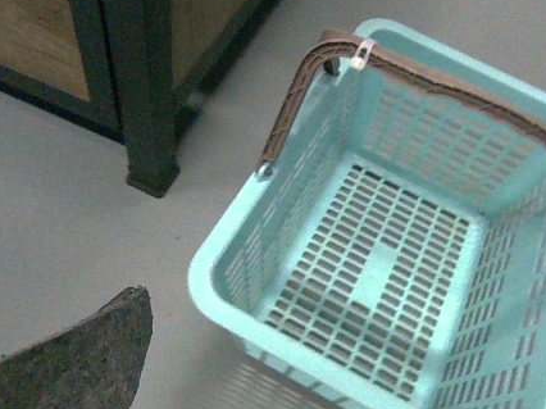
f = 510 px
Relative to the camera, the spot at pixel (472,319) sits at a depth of 536 millimetres.
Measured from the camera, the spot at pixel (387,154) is 648 millimetres away.
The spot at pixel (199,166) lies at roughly 642 millimetres from the camera.
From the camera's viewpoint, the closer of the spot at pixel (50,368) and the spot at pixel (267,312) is the spot at pixel (50,368).
